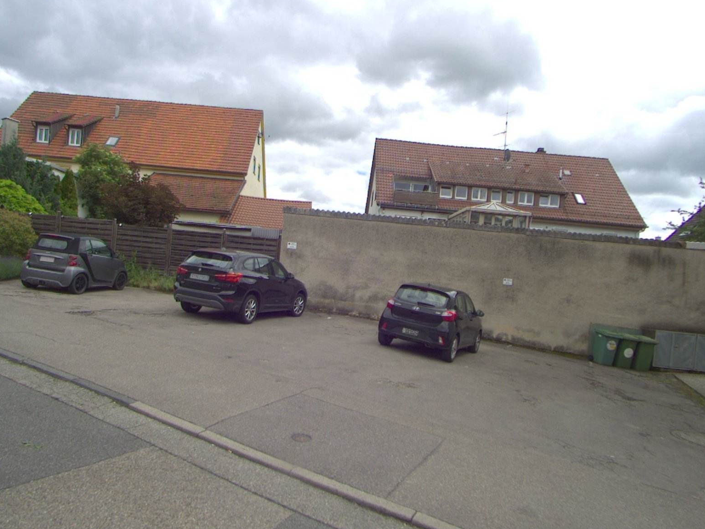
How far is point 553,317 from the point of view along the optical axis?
15.5 metres

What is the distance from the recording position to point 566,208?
34.2m

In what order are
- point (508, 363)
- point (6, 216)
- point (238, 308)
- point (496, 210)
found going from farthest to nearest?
1. point (496, 210)
2. point (6, 216)
3. point (508, 363)
4. point (238, 308)

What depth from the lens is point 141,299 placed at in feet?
39.9

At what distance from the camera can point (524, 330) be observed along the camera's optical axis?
50.6ft

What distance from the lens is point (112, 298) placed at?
38.5 feet

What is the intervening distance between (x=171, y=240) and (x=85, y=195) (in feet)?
36.8

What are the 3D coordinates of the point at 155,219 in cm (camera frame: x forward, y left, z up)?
(1526, 684, 151)

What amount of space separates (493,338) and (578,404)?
7.49 metres

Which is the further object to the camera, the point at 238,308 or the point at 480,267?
the point at 480,267

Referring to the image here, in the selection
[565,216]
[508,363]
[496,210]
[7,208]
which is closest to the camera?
[508,363]

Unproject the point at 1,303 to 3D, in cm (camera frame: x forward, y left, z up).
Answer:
(868, 712, -77)

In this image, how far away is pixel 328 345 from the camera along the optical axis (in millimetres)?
9102

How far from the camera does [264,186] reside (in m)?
41.7

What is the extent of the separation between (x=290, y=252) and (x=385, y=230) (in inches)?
129

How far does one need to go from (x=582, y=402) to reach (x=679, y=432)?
1.42 meters

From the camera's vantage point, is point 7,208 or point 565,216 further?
point 565,216

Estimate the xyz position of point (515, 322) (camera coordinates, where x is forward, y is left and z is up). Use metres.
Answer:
(15.41, -5.46, -1.90)

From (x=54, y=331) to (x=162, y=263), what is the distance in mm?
8251

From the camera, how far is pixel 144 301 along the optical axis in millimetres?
11855

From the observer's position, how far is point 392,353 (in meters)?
9.37

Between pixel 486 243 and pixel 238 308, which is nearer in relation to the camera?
pixel 238 308

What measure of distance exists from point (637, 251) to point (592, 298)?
84.8 inches
